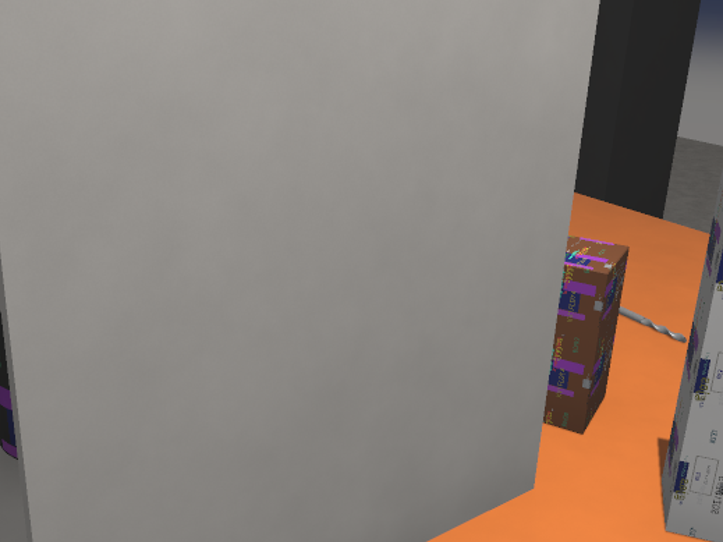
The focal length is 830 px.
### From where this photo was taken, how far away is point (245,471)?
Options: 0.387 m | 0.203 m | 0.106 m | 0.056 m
0.387 m

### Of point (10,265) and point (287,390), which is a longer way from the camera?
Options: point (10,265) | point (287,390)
point (287,390)

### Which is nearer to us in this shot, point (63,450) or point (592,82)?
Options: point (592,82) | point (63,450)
point (63,450)

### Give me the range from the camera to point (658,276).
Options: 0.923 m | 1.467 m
0.923 m

